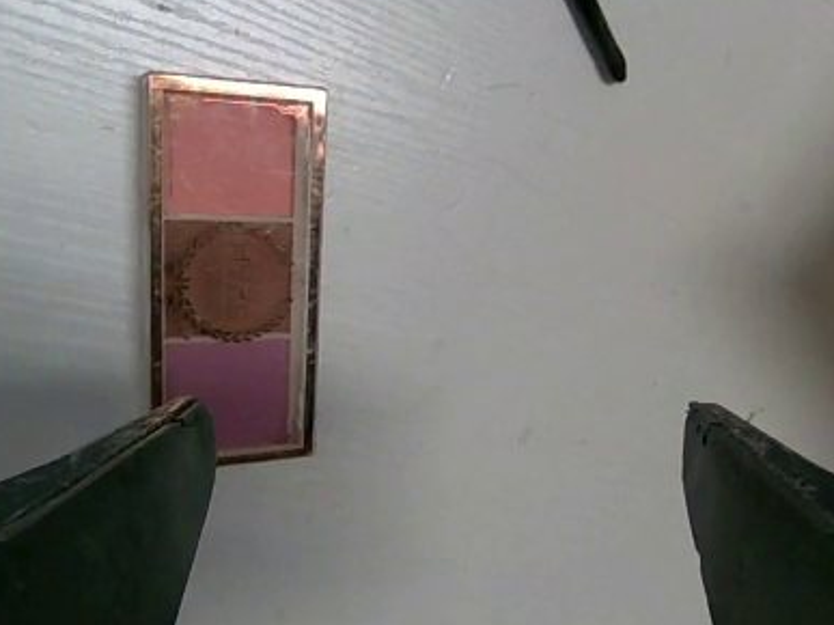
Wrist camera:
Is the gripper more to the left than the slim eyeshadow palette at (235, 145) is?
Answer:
No.
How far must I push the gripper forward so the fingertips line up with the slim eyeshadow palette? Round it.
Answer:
I'd say 10 centimeters.
